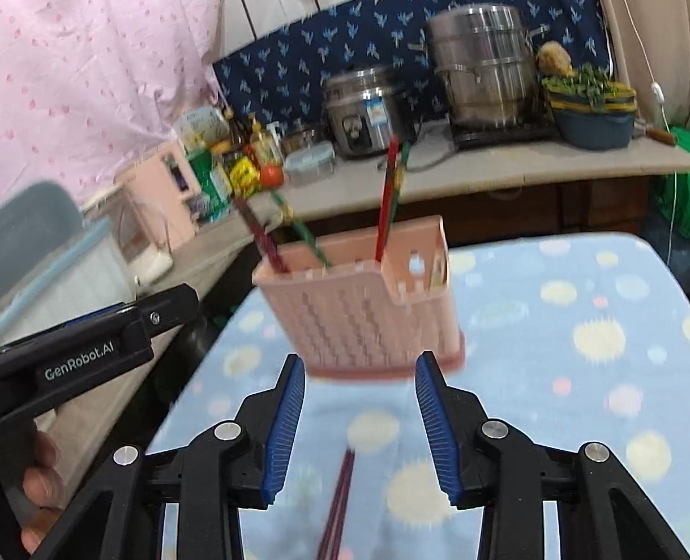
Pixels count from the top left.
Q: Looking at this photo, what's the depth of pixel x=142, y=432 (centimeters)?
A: 65.8cm
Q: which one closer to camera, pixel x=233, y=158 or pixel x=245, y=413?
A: pixel x=245, y=413
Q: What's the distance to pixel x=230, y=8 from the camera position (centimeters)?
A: 106.0cm
